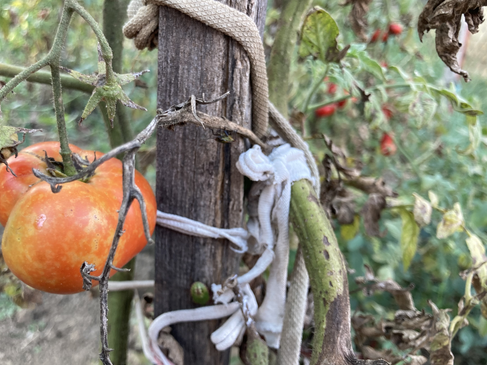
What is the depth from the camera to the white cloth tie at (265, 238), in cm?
21.1
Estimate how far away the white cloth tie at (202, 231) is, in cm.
21.4
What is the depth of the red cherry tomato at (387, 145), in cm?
51.1
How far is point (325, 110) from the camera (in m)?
0.515
